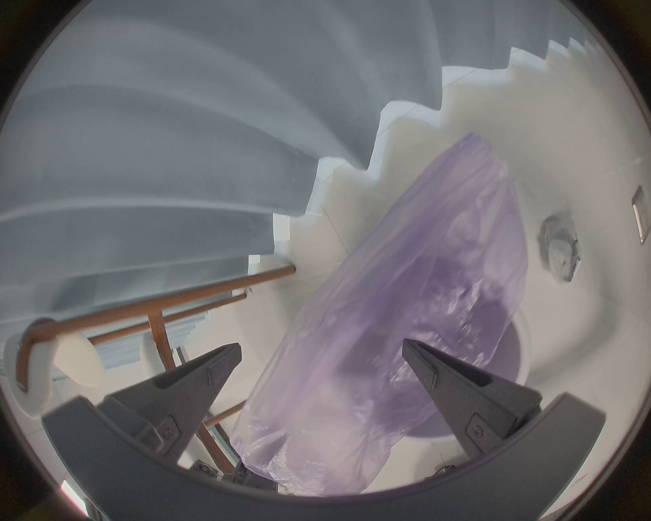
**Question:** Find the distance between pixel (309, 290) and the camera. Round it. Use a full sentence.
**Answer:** The scene depth at pixel (309, 290) is 52 cm.

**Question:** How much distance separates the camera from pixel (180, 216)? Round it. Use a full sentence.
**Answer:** The photo places pixel (180, 216) at a depth of 30 cm.

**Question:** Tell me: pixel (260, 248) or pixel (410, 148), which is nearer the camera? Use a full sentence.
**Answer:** In the comparison between pixel (260, 248) and pixel (410, 148), the closer to the camera is pixel (410, 148).

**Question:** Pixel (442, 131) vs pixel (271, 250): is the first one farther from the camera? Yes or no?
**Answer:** no

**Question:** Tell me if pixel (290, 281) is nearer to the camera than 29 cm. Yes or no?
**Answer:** no

